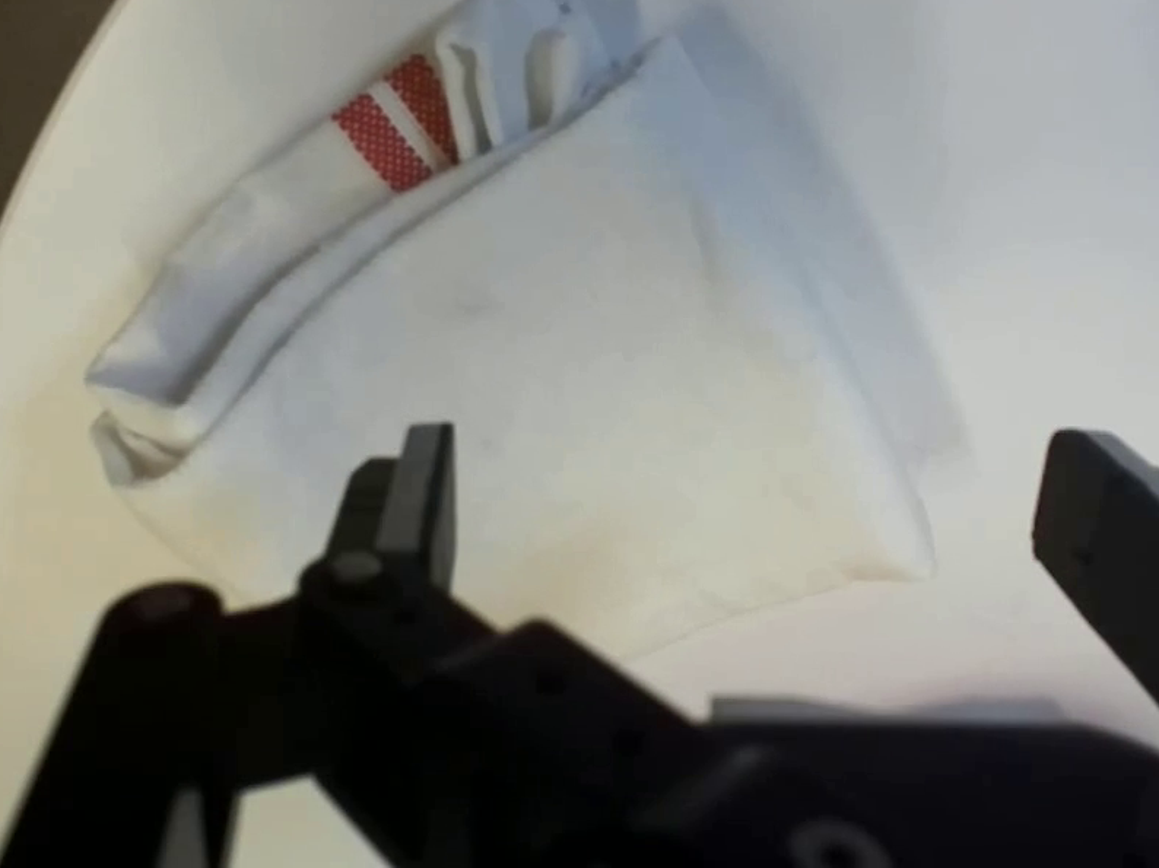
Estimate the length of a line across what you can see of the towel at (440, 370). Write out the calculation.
Actual size ≈ 20.9 cm
Edges: (105, 460), (831, 266)
Size in pixels = √((831 - 105)² + (460 - 266)²) = 751 px
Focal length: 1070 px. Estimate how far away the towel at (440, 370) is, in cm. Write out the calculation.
Distance from the camera = focal length × actual size / size in pixels = 1070 × 20.9 / 751 = 29.8 cm
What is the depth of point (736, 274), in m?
0.273
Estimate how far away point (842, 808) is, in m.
0.077
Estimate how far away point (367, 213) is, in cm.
27.4
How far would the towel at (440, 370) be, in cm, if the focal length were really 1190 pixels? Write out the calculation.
Distance from the camera = focal length × actual size / size in pixels = 1190 × 20.9 / 751 = 33.1 cm
